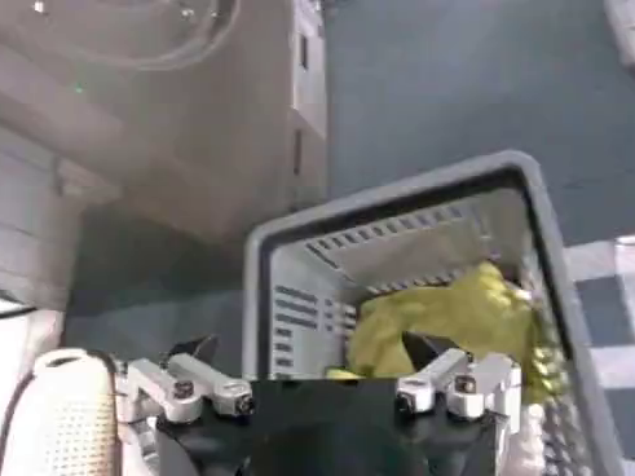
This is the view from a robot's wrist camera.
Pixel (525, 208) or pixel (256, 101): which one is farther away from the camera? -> I think pixel (256, 101).
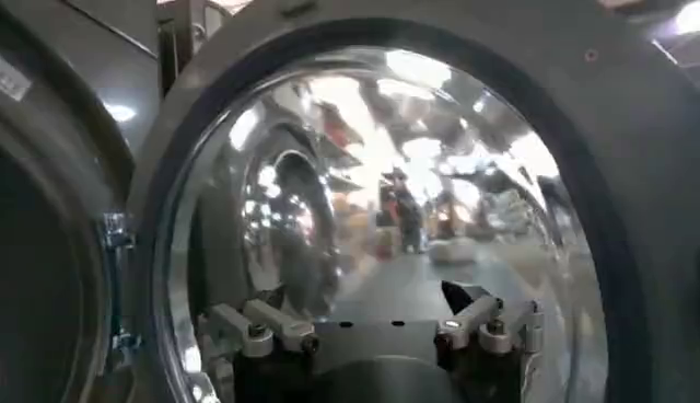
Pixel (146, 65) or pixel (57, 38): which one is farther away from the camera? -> I think pixel (146, 65).
